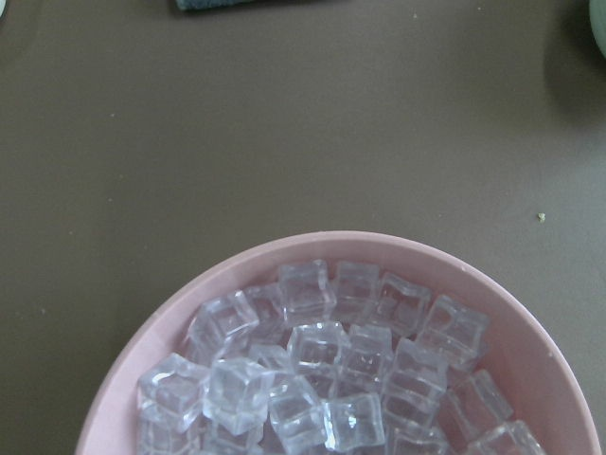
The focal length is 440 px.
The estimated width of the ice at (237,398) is three centimetres.
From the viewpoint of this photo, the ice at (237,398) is nineteen centimetres away.
